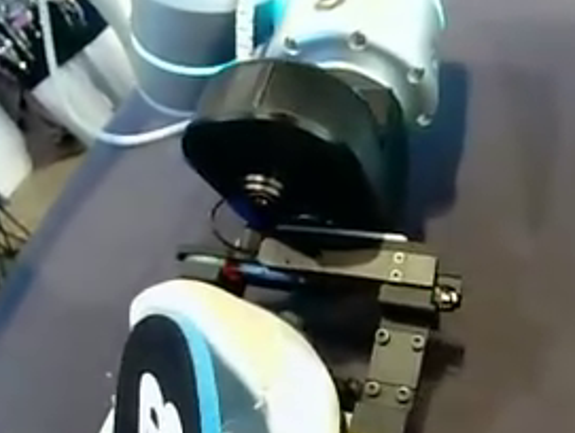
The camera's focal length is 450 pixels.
Depth reading at pixel [501, 85]? In millimeters, please. Leave out the unit.
Answer:
335
Which is nearer in depth, pixel [484, 117] or pixel [98, 98]?
Answer:
pixel [484, 117]
Give me the depth of pixel [431, 300]. In millimeters, please. Leave out the unit.
Answer:
158
What's the distance from my viewpoint to pixel [287, 71]? In millimeters, please. Leave out the unit.
Answer:
145
is the camera less than 70 mm away from pixel [327, 141]
Answer yes or no.
Answer:
no
Guess how far pixel [478, 22] is from the lens. In millimeters, please. Leave out the unit.
Answer:
426
Please determine how far apart pixel [327, 141] and pixel [484, 117] are. In millimeters, please. Leave out the unit.
Answer:
231
